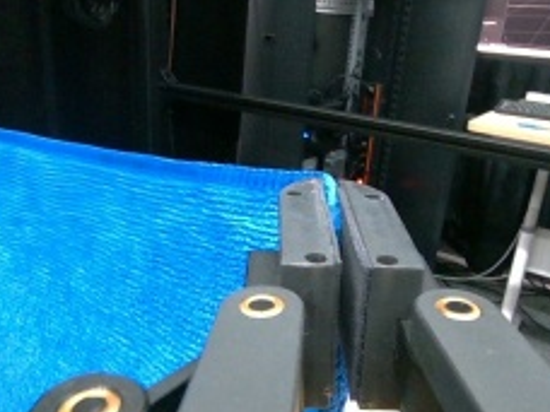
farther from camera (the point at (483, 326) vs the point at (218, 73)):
the point at (218, 73)
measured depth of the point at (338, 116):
116.4cm
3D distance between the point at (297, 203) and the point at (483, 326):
4.3cm
